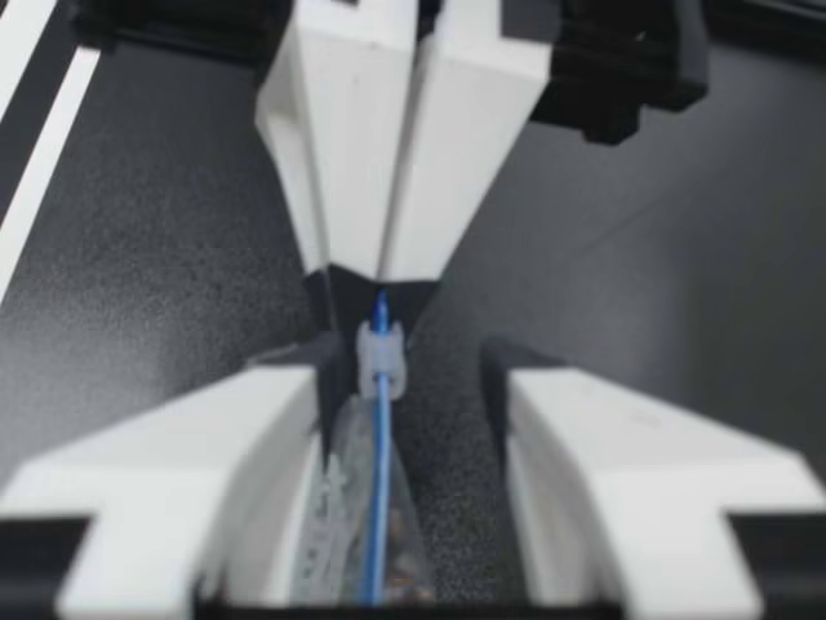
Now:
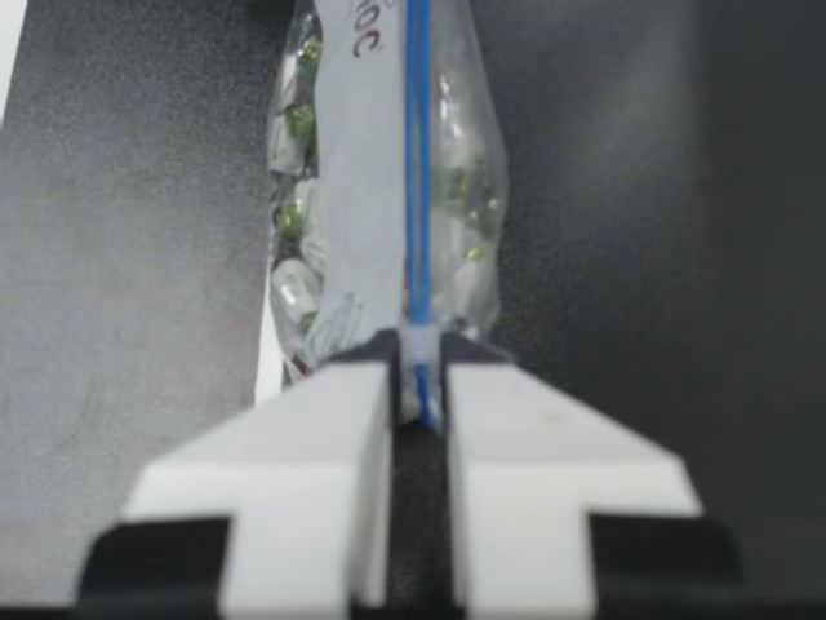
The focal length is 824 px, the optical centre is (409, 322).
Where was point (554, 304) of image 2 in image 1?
out of view
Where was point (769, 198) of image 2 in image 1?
out of view
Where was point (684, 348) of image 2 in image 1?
out of view
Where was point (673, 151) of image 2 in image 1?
out of view
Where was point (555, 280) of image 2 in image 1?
out of view
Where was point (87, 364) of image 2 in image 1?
out of view
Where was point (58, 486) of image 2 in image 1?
out of view
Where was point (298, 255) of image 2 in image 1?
out of view
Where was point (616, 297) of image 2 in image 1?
out of view
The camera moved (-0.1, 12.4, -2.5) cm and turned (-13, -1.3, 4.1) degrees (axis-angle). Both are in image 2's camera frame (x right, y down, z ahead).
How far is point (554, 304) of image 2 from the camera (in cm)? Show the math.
Match in image 1: out of view, so can't triangulate
Depth: about 33.6 cm
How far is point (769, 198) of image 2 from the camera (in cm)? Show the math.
Match in image 1: out of view, so can't triangulate
Depth: about 36.6 cm
